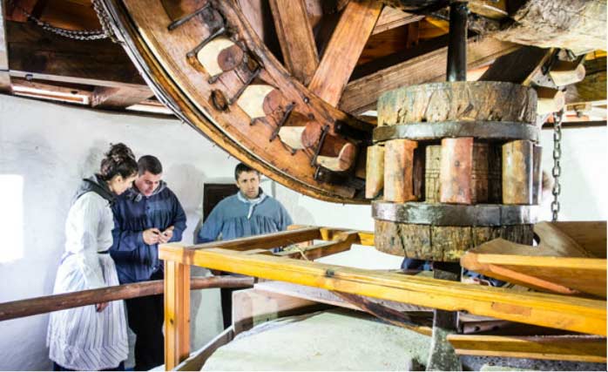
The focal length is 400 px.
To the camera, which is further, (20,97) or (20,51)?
(20,97)

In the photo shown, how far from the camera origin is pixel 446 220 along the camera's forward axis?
3.58 ft

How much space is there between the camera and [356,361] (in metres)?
1.41

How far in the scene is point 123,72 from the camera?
2.10 meters

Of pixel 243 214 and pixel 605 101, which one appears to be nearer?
pixel 605 101

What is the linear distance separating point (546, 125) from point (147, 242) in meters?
4.02

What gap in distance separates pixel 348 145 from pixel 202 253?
0.66 m

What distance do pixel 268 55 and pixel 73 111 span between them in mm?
2451

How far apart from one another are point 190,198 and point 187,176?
21 centimetres

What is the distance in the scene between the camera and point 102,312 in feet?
9.50

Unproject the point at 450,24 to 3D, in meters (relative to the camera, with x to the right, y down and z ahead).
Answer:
(0.47, -0.52, 1.29)

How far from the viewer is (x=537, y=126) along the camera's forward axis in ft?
3.94

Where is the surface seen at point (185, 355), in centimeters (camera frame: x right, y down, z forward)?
(-43, 61, 146)

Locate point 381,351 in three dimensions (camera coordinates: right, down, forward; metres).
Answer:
(0.29, 0.61, 1.49)

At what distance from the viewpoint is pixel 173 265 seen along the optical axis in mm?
1423

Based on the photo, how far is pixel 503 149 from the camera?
3.70ft

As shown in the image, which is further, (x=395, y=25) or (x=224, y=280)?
(x=224, y=280)

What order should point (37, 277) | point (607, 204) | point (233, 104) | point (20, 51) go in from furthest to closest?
1. point (607, 204)
2. point (37, 277)
3. point (20, 51)
4. point (233, 104)

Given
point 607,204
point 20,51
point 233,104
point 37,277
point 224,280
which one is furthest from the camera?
point 607,204

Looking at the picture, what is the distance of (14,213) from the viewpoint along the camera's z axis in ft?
9.29

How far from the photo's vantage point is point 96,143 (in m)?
3.30

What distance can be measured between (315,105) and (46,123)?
2.46 metres

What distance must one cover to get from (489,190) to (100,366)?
289cm
